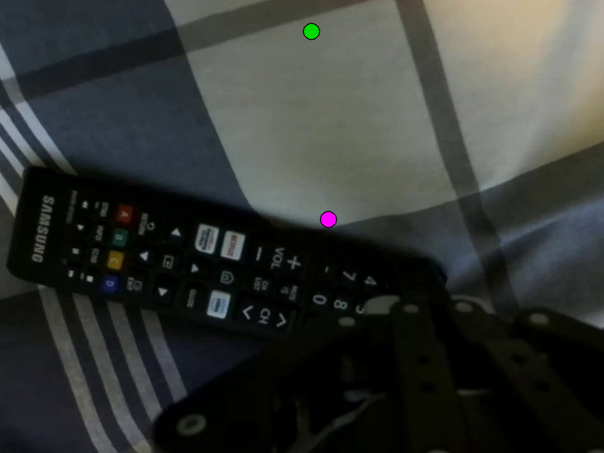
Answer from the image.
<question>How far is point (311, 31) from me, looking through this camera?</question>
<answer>6.3 inches</answer>
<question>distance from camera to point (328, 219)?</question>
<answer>6.9 inches</answer>
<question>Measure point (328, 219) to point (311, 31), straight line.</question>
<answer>2.6 inches</answer>
